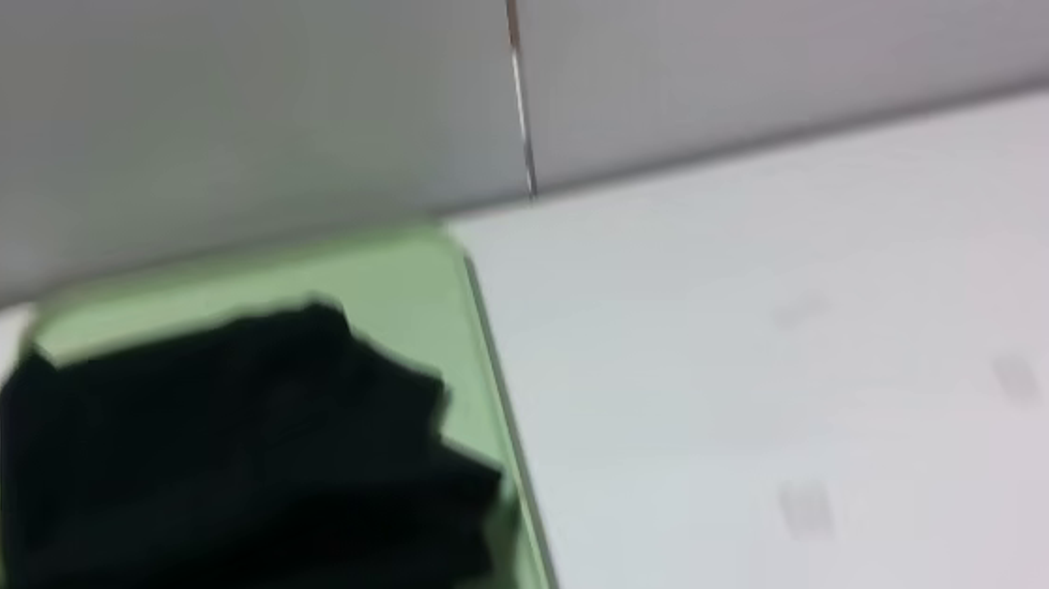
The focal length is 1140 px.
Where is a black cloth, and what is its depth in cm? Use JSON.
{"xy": [237, 505], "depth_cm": 43.8}
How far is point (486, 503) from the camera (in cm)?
49.4
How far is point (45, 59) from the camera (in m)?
0.59
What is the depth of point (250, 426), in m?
0.53
